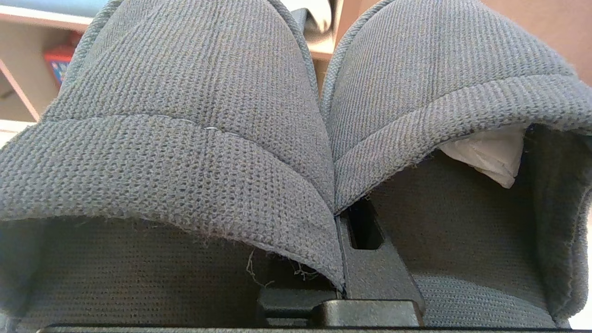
> Please report the distance between the lens and pixel x=67, y=49.
A. 835 millimeters B. 1764 millimeters C. 396 millimeters D. 3726 millimeters
A. 835 millimeters
> Please report the distance between the lens and pixel x=50, y=94.
A. 1830 millimeters B. 834 millimeters C. 4013 millimeters D. 380 millimeters
B. 834 millimeters
> how far apart pixel x=67, y=49 and pixel x=50, y=94
A. 135 millimeters B. 82 millimeters
A. 135 millimeters
